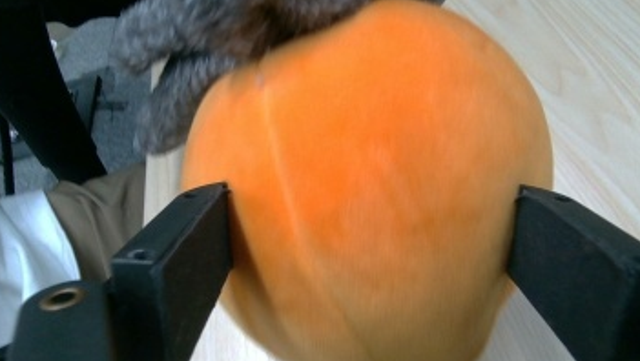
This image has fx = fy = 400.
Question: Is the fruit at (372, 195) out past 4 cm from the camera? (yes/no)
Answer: Yes

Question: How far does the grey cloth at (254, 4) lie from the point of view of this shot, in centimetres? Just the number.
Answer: 9.1

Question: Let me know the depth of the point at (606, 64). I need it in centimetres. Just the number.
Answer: 22.6

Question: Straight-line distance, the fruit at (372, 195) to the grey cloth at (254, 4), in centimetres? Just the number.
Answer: 5.2

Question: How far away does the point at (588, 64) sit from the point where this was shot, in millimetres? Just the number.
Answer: 228

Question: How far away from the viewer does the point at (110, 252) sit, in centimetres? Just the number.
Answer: 29.7

